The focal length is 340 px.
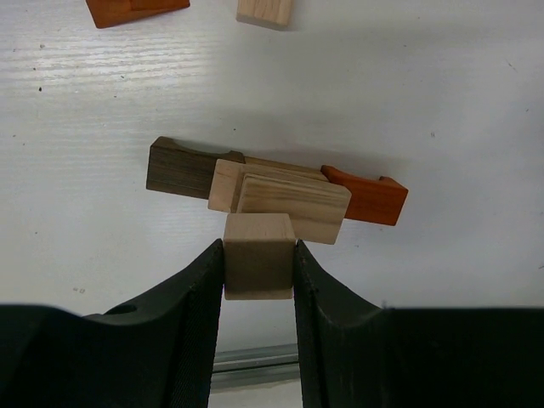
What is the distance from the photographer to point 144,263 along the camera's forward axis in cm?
26.7

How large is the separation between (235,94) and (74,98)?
104mm

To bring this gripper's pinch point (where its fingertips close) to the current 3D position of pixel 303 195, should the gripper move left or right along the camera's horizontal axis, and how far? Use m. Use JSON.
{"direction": "right", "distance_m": 0.023}

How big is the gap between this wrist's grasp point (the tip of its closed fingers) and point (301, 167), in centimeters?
11.3

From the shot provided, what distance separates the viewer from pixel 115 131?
226 mm

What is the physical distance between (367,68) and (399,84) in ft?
0.09

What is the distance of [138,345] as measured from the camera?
55 mm

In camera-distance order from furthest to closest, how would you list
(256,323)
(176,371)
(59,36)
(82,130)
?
(256,323) → (82,130) → (59,36) → (176,371)

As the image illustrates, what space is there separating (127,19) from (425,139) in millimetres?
220

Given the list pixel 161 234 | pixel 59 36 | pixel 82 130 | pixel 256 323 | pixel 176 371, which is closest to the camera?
pixel 176 371

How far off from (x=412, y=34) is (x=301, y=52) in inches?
3.08

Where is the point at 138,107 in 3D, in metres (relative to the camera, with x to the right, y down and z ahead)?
(-0.089, -0.066, 0.222)

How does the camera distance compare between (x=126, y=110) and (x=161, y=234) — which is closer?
(x=126, y=110)

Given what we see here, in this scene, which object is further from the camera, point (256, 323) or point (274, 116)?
point (256, 323)

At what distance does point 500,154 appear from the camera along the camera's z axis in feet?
0.89

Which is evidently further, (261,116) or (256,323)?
(256,323)

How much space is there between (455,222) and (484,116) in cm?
9.1

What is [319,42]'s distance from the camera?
22.1 cm

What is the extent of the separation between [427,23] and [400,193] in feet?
0.38

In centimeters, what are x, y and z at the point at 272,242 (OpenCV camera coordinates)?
(0.0, 1.5, 13.6)

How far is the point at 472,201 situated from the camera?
0.28m

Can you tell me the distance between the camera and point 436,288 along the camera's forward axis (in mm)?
317

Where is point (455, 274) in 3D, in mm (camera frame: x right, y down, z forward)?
(173, 64, 313)

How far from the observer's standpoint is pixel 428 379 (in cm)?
3.0

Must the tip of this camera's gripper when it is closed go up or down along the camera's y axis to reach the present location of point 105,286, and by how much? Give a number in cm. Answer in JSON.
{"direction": "down", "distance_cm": 4.9}

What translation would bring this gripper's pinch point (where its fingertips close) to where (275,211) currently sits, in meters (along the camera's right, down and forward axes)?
(0.008, -0.014, 0.033)

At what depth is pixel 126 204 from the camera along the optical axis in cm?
24.6
